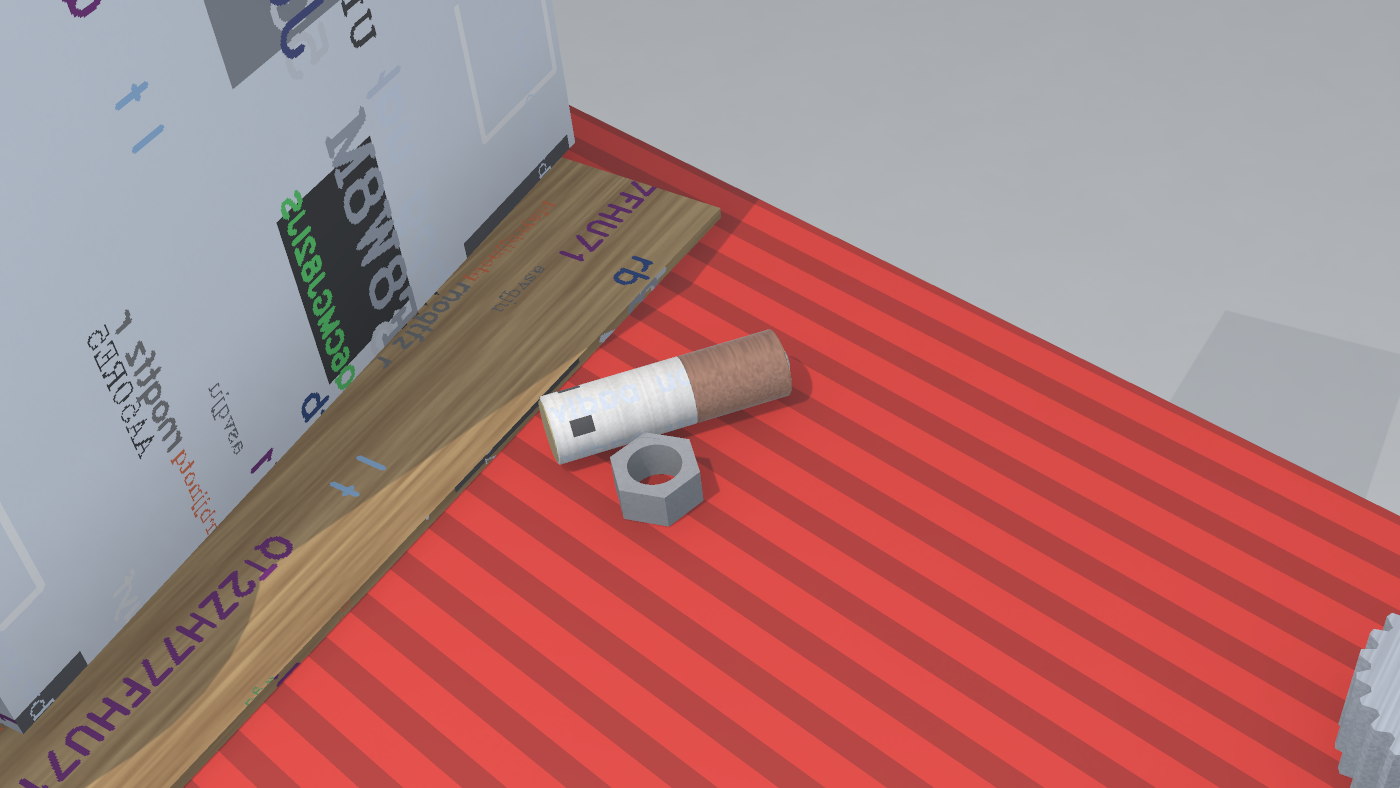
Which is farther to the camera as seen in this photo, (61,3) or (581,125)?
(581,125)

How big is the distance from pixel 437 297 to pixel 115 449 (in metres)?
0.096

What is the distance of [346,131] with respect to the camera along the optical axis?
335mm

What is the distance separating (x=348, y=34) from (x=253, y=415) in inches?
3.03

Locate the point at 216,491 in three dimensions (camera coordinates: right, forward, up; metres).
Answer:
(-0.095, 0.330, -0.019)

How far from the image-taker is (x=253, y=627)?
0.314 meters

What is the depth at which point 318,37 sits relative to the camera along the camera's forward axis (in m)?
0.320

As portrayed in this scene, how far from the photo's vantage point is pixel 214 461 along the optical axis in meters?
0.327

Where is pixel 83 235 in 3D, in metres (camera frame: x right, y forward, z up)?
(-0.102, 0.280, 0.026)

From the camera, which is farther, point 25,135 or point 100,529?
point 100,529

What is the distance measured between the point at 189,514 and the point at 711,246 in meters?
0.133

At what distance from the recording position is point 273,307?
33.0 cm

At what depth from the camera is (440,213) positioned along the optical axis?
37.3 centimetres

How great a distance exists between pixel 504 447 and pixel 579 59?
1552mm

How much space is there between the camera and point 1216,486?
0.323 meters

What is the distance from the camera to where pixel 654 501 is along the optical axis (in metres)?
0.323

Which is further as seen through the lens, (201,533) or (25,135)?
(201,533)

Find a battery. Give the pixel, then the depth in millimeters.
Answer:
[665, 395], 336 millimeters
